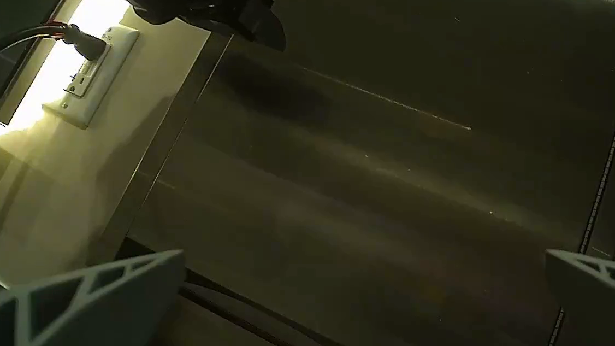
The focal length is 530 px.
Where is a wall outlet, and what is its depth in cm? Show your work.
Pixel: (87, 87)
Endpoints: (64, 118), (118, 25)
Apparent size = √((118 - 64)² + (118 - 25)²) = 108 px
Actual size ≈ 11.9 cm
Depth = focal length × actual size / apparent size = 530 × 11.9 / 108 = 58.4 cm
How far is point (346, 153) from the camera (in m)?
0.49
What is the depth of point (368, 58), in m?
0.52
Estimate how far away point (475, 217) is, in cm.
45.2
